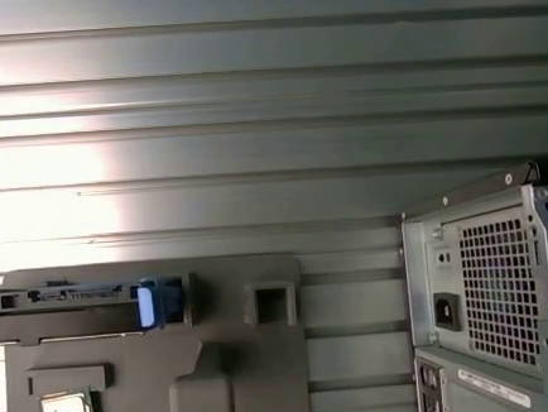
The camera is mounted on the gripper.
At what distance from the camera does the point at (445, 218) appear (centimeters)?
33.2 centimeters
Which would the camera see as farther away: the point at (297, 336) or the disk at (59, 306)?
The point at (297, 336)
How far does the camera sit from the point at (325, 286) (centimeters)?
37.5 centimeters
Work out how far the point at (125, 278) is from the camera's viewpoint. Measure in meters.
0.359 meters
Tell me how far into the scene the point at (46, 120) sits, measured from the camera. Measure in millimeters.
374 millimeters
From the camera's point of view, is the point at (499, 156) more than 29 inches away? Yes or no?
No
